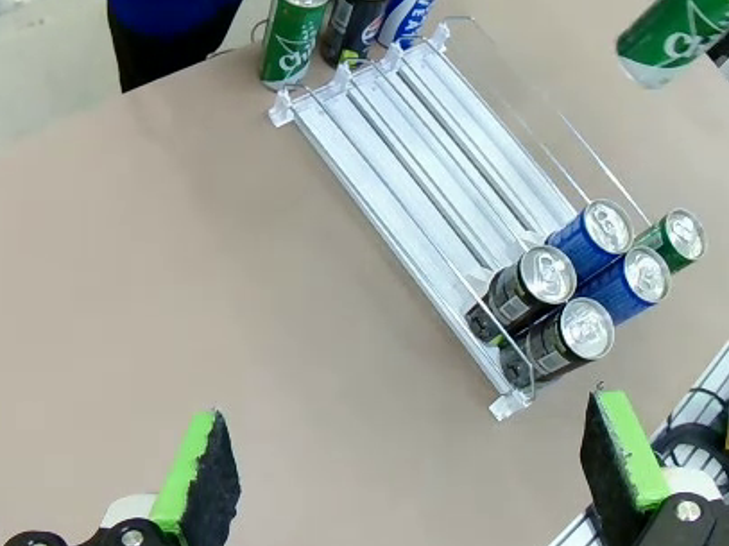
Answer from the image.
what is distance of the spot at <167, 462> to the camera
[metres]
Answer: 0.499 metres
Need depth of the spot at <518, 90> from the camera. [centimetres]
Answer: 75.6 centimetres
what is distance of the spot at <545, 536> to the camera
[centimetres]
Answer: 56.1 centimetres
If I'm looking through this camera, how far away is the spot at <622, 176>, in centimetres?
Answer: 75.4 centimetres
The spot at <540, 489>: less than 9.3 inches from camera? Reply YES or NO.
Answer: NO
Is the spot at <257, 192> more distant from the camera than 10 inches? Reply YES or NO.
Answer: YES
